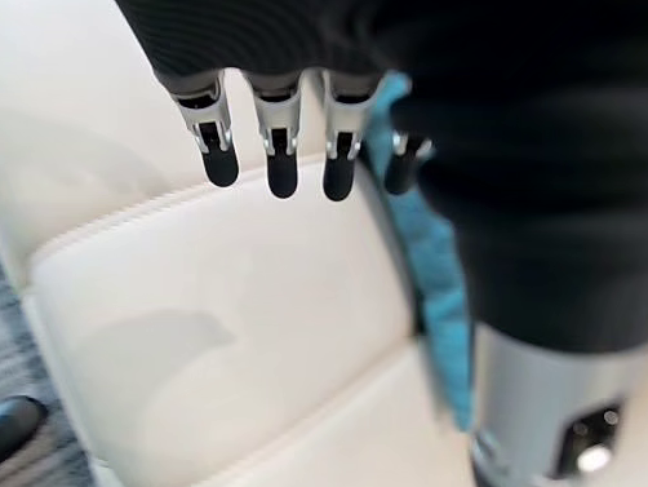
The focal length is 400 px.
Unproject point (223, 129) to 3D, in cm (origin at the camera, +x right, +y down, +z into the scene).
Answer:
(-3.7, -4.2, 15.2)

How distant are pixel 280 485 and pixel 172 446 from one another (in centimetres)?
7.6

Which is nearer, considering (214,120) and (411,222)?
(214,120)

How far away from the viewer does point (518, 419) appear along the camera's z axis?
6.1 cm

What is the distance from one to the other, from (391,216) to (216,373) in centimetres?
20.7

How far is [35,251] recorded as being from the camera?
267 mm

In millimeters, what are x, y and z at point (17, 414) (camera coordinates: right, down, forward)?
(-378, 211, 511)

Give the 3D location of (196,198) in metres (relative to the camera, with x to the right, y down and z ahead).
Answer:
(-0.085, -0.030, 0.276)

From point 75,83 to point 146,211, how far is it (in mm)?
87

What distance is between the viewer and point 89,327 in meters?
0.26

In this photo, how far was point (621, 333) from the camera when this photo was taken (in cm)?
5.2

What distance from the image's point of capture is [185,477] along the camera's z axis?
0.26 metres

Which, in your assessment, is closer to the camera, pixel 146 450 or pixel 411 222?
pixel 146 450

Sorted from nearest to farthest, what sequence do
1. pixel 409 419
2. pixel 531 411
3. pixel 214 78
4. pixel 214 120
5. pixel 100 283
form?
pixel 531 411, pixel 214 78, pixel 214 120, pixel 100 283, pixel 409 419

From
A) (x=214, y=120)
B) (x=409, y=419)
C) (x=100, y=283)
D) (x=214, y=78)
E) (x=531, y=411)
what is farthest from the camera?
(x=409, y=419)

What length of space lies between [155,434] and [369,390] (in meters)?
0.15

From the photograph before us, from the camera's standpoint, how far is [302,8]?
64 millimetres

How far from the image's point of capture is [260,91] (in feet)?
0.39

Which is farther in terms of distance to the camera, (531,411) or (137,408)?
(137,408)

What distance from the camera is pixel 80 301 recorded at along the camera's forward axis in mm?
260

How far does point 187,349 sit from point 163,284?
0.04 metres

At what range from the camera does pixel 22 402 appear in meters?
0.52

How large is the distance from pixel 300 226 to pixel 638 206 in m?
0.28
